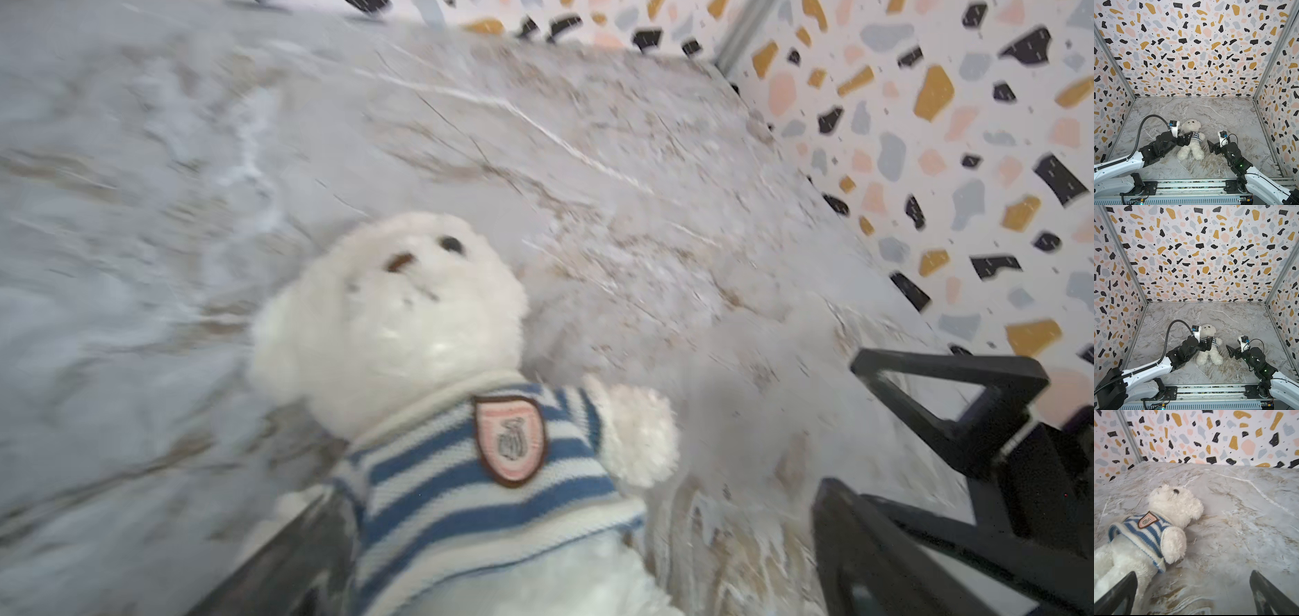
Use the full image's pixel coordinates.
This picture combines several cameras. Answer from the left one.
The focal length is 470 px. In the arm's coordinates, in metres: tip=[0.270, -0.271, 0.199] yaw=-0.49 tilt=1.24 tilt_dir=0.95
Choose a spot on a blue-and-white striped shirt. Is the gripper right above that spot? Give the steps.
Blue-and-white striped shirt: pixel (454, 488)
Spot straight below the gripper: (464, 607)
Offset right in the image: about -0.011 m
Offset up in the image: about 0.034 m
Image right, in the arm's axes = (cos(yaw), sin(yaw)) = (cos(-0.49), sin(-0.49)) = (0.882, -0.471)
Image up, in the arm's axes = (-sin(yaw), cos(yaw)) = (0.471, 0.882)
Move = offset right * image right + offset up * image up = -0.011 * (0.882, -0.471) + 0.034 * (0.471, 0.882) = (0.006, 0.035) m
New position = tip + move = (0.270, -0.271) + (0.006, 0.035) = (0.276, -0.236) m
Length of the move = sqrt(0.006^2 + 0.035^2) = 0.036 m
Lined up (within 0.02 m)? 0.036 >= 0.02, so no
